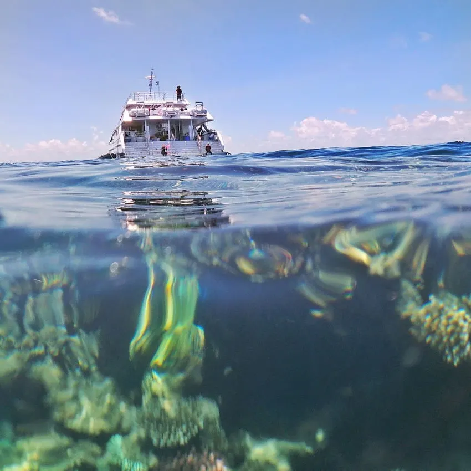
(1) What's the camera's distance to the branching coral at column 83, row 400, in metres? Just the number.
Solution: 1.829
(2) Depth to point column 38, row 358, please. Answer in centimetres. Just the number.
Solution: 189.1
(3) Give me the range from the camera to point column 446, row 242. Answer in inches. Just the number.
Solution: 88.6
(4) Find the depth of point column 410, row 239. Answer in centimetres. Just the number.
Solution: 228.5
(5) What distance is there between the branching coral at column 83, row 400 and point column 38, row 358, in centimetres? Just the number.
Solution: 24.0
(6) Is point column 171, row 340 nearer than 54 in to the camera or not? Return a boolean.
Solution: false
